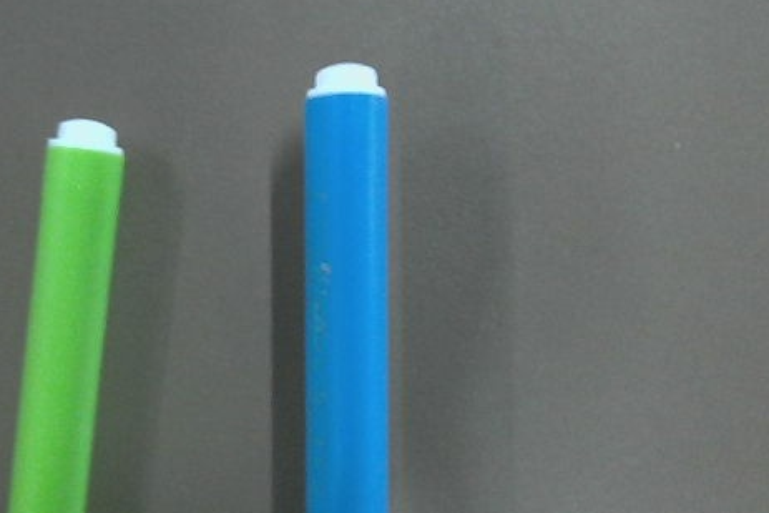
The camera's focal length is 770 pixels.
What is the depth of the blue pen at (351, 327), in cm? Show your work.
Physical size ~ 1.4 cm
Edge pixels: (306, 327), (386, 327)
Size in pixels = 386 - 306 = 80 px
Depth = focal length * physical size / size in pixels = 770 * 1.4 / 80 = 13.5 cm
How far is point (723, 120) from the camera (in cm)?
16.9
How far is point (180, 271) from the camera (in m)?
0.169
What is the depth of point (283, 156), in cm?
16.9
